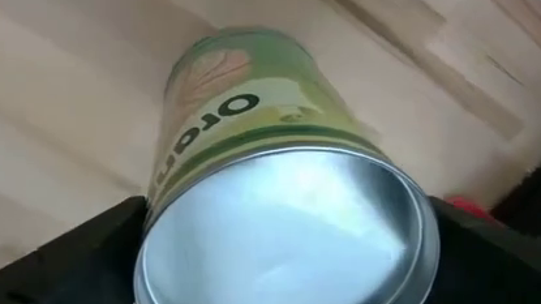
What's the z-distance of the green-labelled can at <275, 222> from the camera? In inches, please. 3.9 inches
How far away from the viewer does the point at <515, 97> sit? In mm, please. 209 millimetres
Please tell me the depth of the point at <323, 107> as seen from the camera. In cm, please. 10.6 centimetres
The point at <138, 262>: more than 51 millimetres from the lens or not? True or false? true
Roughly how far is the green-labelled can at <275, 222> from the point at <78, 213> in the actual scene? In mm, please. 181 millimetres
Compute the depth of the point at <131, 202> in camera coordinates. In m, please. 0.099 metres
